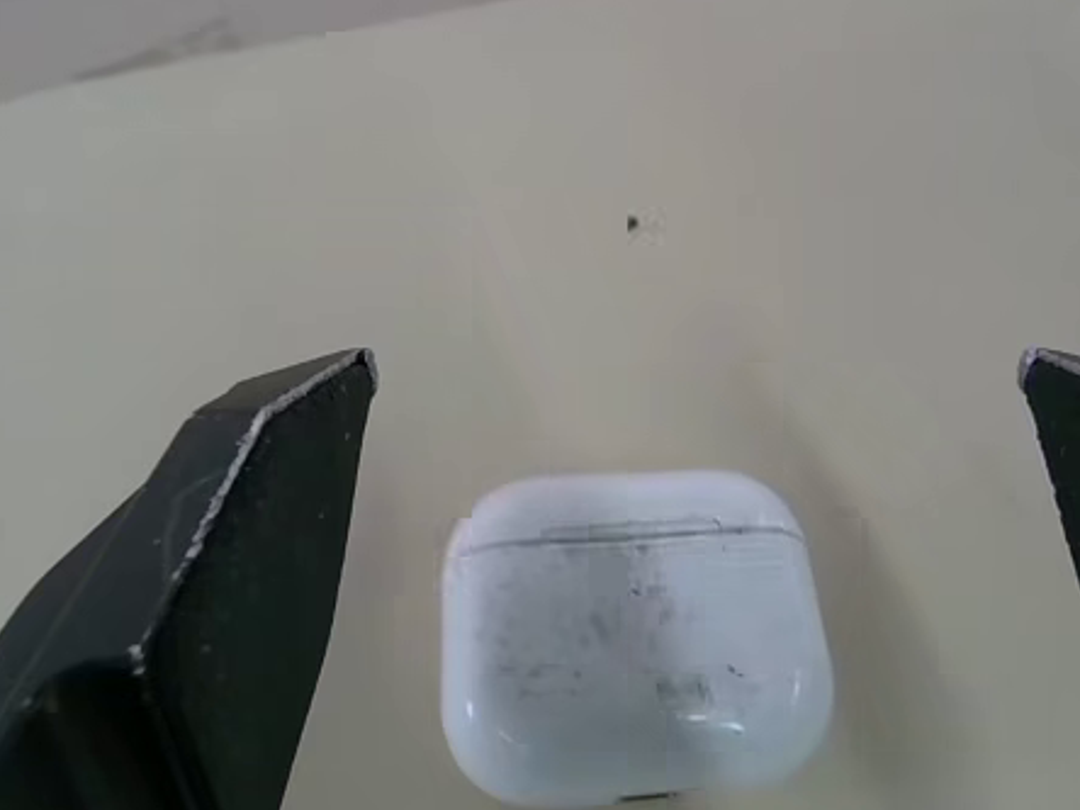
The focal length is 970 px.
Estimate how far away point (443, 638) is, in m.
0.128
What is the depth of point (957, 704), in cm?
13.2
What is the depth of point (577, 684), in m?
0.124
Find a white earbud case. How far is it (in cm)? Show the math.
Position in the image: (638, 633)
Edge pixels: (441, 646), (825, 632)
Size in the image = √((825 - 441)² + (646 - 632)²) = 384 px
Physical size ≈ 5.2 cm
Distance = focal length × physical size / size in the image = 970 × 5.2 / 384 = 13.1 cm
